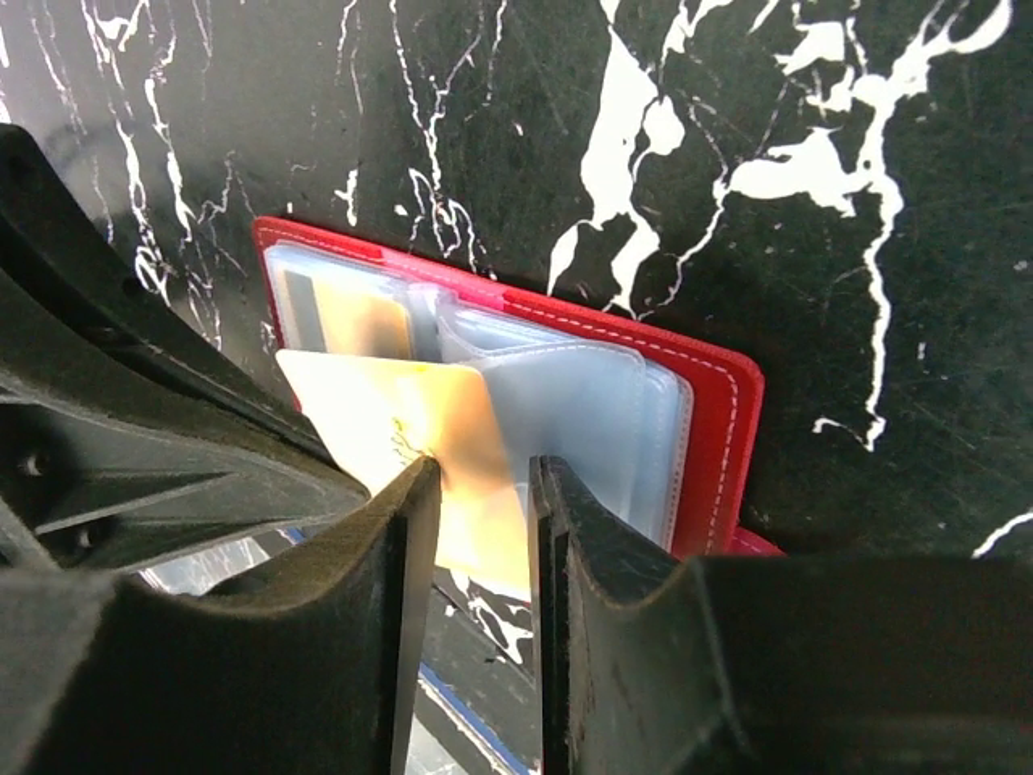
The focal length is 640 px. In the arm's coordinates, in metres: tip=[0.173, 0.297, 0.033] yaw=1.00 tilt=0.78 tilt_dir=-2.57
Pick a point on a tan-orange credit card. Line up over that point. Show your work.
Tan-orange credit card: at (381, 412)
Where the gripper would land: (483, 465)
Gap right in the image: about -0.022 m
Gap up in the image: about 0.011 m
Image right, in the arm's axes = (cos(yaw), sin(yaw)) = (cos(1.00), sin(1.00)) = (0.540, 0.841)
Image up, in the arm's axes = (-sin(yaw), cos(yaw)) = (-0.841, 0.540)
Move = gap right * image right + gap up * image up = -0.022 * (0.540, 0.841) + 0.011 * (-0.841, 0.540) = (-0.021, -0.013) m
Goal = tip + move = (0.173, 0.297) + (-0.021, -0.013) = (0.152, 0.284) m
Distance to move = sqrt((-0.021)^2 + (-0.013)^2) = 0.025 m
Already lined up (within 0.02 m)? 0.025 >= 0.02, so no
